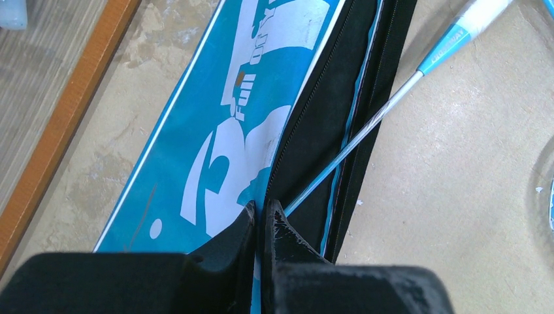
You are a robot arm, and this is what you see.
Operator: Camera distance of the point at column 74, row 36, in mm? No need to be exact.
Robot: 280 millimeters.
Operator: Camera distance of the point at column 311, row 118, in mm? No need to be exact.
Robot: 265 millimeters.
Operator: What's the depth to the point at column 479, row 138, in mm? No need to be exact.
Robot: 260 millimeters.
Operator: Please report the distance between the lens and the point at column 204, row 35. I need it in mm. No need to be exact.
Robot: 267 millimeters.
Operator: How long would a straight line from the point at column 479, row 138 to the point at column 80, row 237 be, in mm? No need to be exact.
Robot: 407 millimeters.
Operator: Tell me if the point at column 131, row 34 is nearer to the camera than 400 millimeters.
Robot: Yes.
